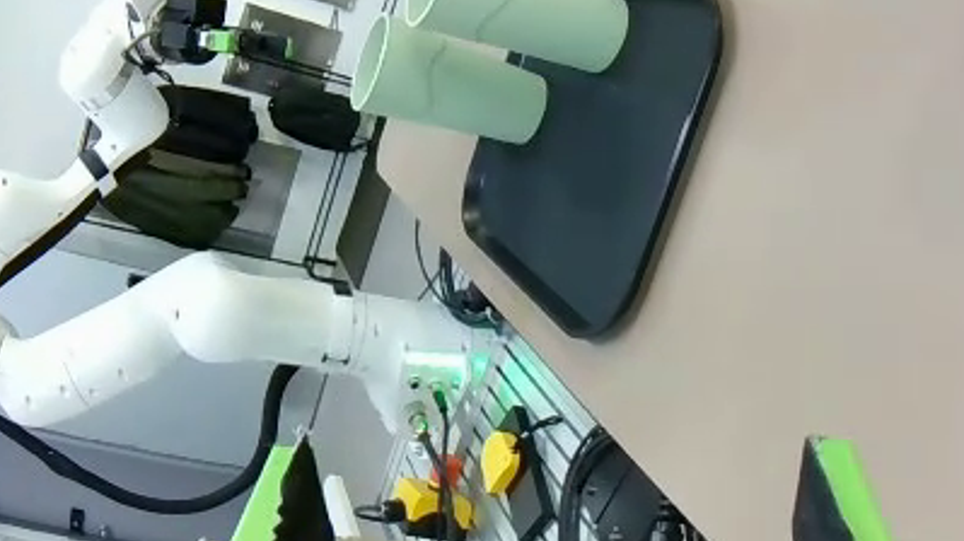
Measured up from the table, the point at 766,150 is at 0.0cm.
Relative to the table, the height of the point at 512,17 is 9.9cm.
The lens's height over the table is 32.4cm.
